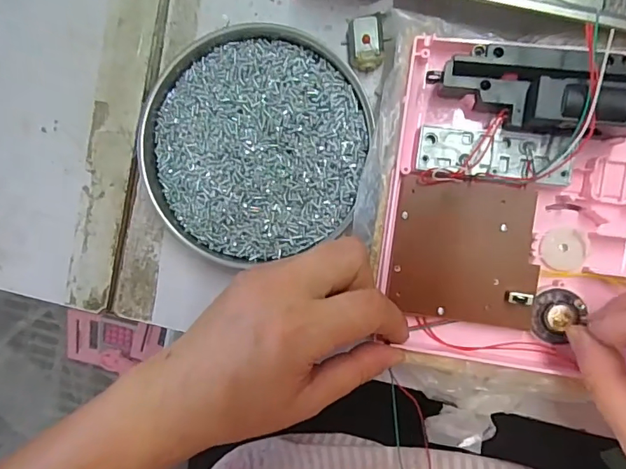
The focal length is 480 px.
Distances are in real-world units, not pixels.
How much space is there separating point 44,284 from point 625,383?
32.8cm

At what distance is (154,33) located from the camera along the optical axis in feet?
0.971

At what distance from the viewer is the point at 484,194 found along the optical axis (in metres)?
0.250

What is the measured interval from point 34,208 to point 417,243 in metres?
0.244

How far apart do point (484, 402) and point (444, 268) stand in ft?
0.261

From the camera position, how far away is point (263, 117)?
285mm

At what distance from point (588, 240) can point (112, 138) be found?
0.281 m

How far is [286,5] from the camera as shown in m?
0.293

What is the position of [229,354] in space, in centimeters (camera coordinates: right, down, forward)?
(-3.8, 5.5, 22.3)

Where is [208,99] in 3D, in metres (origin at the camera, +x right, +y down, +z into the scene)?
(-0.061, -0.080, 0.285)

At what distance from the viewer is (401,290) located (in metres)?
0.258

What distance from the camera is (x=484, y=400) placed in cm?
26.7

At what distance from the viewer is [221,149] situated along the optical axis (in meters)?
0.283

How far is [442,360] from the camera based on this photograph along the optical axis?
0.846 ft

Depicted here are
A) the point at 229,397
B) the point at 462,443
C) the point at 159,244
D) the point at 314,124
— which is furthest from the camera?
the point at 159,244

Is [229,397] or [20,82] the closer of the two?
[229,397]

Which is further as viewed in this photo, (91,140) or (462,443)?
(91,140)

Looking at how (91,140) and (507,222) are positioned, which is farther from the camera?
(91,140)

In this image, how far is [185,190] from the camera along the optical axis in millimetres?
291

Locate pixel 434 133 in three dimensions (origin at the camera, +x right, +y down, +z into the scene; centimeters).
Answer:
(6.3, -5.2, 25.0)

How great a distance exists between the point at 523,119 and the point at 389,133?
6.6 centimetres

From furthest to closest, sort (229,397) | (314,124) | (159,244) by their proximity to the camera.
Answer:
(159,244)
(314,124)
(229,397)

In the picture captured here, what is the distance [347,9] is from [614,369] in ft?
0.770
